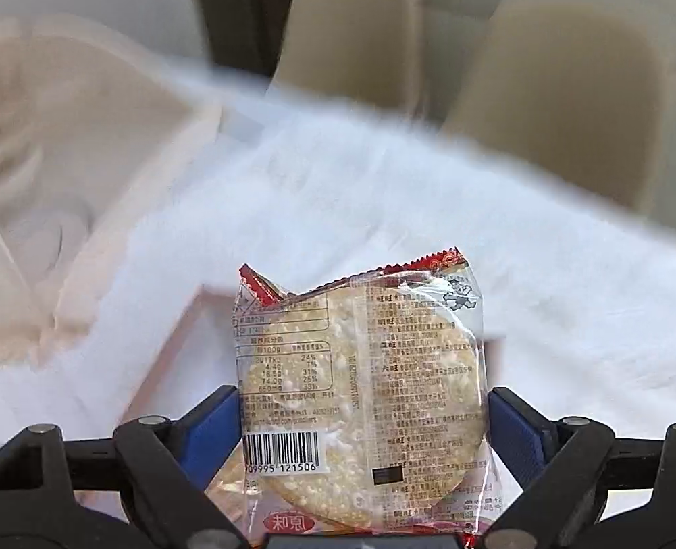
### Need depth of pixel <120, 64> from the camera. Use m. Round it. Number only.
0.58

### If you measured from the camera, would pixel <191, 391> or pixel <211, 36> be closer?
pixel <191, 391>

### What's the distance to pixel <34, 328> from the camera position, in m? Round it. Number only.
0.39

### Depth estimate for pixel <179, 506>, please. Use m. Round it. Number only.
0.06

